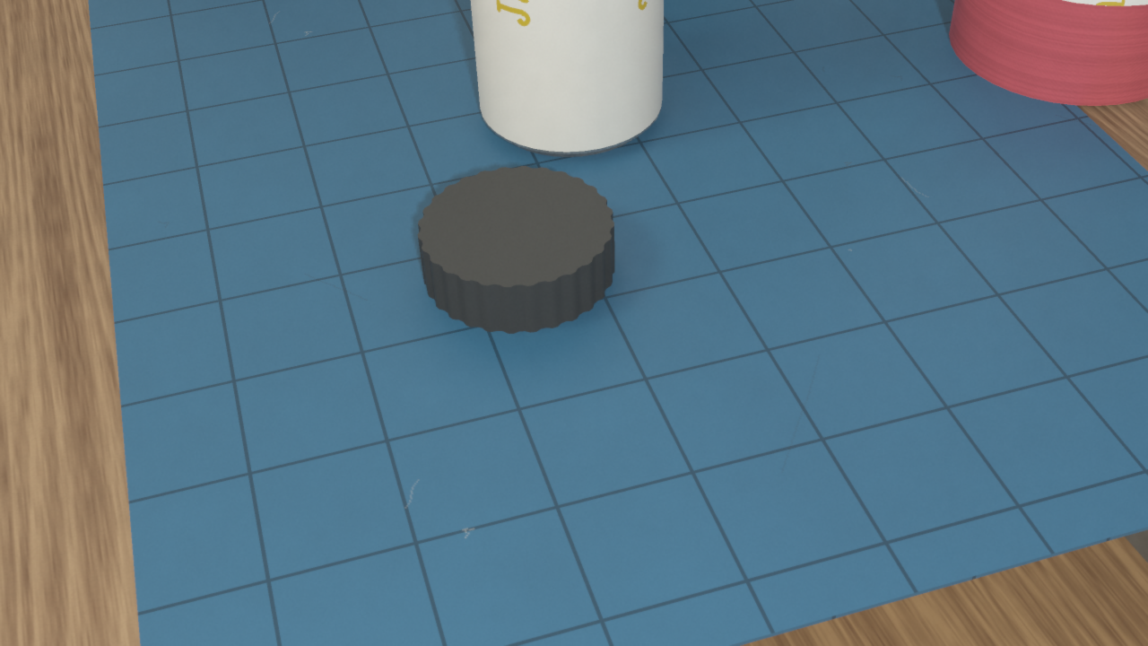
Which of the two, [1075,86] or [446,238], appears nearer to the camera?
[446,238]

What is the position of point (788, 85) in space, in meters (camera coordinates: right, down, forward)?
(0.080, -0.088, 0.506)

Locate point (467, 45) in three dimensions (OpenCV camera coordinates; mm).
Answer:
(-42, -109, 534)

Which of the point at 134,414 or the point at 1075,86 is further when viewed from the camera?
the point at 1075,86

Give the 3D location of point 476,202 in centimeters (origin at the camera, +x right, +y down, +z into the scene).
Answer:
(-3.1, -3.8, 42.7)

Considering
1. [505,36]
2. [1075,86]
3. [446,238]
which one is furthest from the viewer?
[1075,86]

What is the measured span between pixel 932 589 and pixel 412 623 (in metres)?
0.128

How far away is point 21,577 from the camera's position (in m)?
0.346

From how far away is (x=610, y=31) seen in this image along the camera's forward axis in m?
0.442

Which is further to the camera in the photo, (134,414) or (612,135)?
(612,135)

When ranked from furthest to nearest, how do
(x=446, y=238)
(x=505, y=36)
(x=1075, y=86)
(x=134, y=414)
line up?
(x=1075, y=86) > (x=505, y=36) > (x=446, y=238) > (x=134, y=414)

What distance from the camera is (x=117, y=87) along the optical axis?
1.702ft

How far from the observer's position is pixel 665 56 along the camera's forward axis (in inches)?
20.63

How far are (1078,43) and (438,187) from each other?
0.229 metres

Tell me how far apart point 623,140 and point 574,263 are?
0.280 ft

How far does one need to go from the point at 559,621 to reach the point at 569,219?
137 millimetres

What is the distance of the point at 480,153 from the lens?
47.9cm

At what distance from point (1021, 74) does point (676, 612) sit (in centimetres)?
26.5

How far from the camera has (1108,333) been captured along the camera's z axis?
15.76 inches

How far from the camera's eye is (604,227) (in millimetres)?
415

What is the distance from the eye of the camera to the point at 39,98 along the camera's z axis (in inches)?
20.36

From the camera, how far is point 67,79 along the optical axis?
20.74 inches
